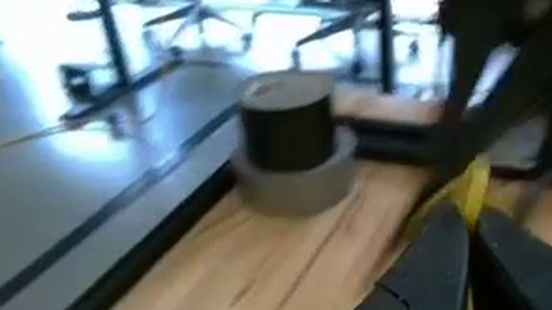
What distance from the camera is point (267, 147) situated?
26.18 inches

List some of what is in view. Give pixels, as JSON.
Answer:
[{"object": "yellow cord", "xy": [462, 190]}]

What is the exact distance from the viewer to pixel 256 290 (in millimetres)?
593

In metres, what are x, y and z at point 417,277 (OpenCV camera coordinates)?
(0.018, 0.015, 0.074)

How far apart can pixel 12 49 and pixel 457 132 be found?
433.5 centimetres

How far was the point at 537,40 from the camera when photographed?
0.20m

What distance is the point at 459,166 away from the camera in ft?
0.64

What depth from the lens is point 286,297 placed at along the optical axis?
1.890ft

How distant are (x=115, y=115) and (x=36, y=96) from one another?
1.765 feet

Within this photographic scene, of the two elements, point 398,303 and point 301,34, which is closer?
point 398,303

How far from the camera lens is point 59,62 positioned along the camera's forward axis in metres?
3.86

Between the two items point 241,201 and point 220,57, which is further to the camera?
point 220,57

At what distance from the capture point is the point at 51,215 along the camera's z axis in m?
2.43

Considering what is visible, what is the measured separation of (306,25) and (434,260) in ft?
11.99

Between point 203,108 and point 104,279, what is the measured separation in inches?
100.77

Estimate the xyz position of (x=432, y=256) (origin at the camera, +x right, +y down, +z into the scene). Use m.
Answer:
(0.021, 0.014, 0.080)

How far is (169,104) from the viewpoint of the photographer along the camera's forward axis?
323.9 cm

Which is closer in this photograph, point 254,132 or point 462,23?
point 462,23
